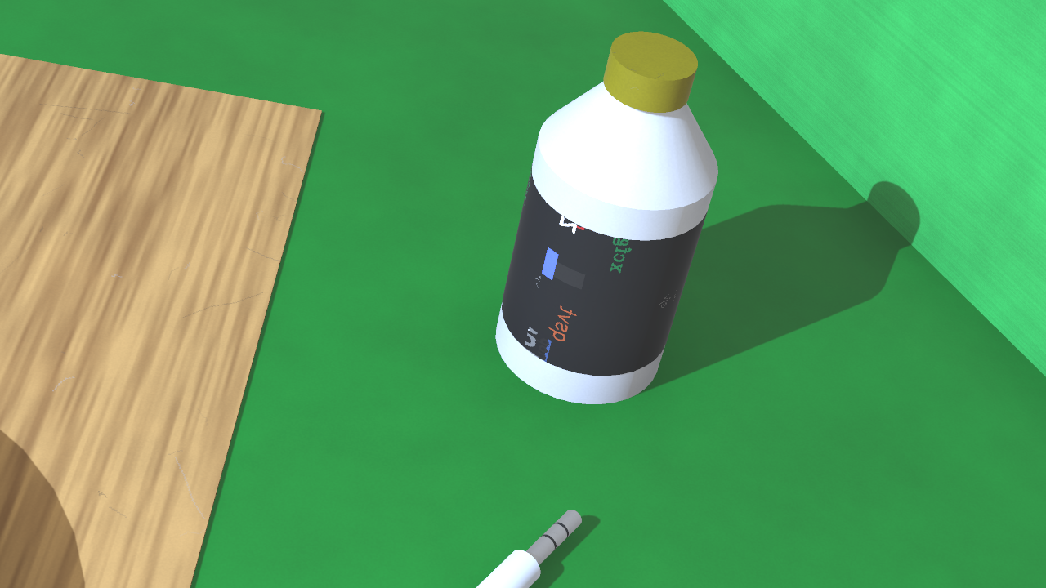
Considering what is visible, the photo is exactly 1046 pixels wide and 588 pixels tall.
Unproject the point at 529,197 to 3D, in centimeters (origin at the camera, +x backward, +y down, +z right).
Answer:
(-57.2, -3.5, 0.2)

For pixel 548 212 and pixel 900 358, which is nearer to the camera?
pixel 548 212

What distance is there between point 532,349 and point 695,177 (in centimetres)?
9.3

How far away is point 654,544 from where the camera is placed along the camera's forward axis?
553 mm

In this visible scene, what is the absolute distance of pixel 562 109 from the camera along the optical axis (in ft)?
1.858

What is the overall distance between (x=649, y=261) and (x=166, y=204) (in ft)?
0.683

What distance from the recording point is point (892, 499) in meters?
0.590

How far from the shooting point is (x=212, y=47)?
0.739 meters

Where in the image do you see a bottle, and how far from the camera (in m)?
[609,229], 0.548 m

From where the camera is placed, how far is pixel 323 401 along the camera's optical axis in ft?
1.895

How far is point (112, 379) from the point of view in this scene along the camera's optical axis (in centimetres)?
56.6

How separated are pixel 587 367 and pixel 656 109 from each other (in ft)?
0.345

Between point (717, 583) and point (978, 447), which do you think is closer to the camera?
point (717, 583)

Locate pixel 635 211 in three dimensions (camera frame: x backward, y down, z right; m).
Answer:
(-0.542, -0.028, 0.038)

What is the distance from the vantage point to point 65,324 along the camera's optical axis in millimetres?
582

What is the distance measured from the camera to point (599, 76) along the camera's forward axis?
77.9 centimetres

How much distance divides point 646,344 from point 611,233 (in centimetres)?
5.9

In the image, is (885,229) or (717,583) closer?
(717,583)
